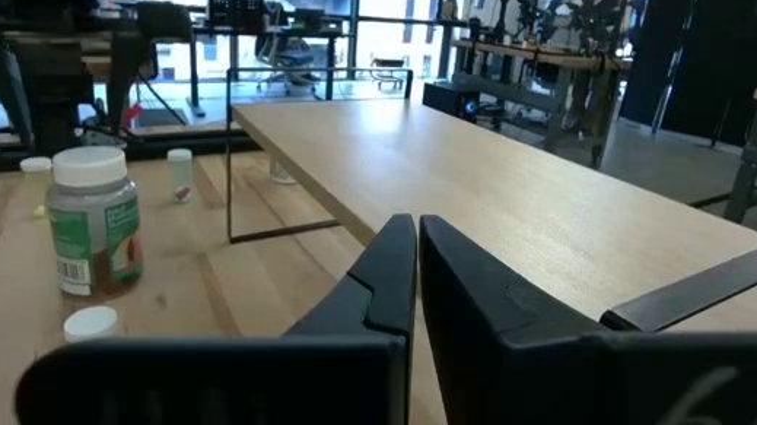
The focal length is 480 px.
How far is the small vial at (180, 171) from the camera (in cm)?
58.0
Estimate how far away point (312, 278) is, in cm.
43.8
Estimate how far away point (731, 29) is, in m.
3.877
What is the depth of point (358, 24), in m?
4.498
